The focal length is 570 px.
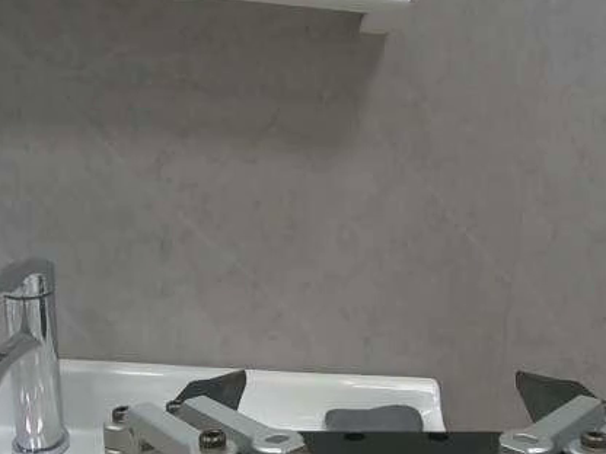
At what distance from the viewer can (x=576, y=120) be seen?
0.58 meters

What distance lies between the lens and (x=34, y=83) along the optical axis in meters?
0.58

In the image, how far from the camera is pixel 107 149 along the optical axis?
59.1 cm

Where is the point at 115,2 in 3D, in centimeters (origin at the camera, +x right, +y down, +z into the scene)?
(-17.8, -21.6, 57.0)

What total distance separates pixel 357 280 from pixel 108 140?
292 mm

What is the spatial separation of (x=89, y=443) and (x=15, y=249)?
0.698 feet

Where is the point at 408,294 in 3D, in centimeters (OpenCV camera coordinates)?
(11.6, 7.4, 61.3)

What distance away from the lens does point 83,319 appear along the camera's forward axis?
2.034 ft

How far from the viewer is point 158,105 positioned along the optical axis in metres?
0.58

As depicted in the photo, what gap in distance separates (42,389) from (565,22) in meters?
0.63

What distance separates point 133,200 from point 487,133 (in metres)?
0.37

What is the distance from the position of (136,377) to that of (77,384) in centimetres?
6.0

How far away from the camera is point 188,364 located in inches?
24.67

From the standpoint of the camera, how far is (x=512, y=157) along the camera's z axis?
23.19 inches

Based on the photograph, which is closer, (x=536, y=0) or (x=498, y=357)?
(x=536, y=0)

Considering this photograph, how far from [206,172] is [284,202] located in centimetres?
8.6

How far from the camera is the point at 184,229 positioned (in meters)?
0.60

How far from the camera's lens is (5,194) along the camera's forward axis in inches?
23.59

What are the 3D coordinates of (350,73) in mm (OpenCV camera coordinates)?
(48, -155, 578)

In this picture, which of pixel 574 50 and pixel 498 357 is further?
pixel 498 357
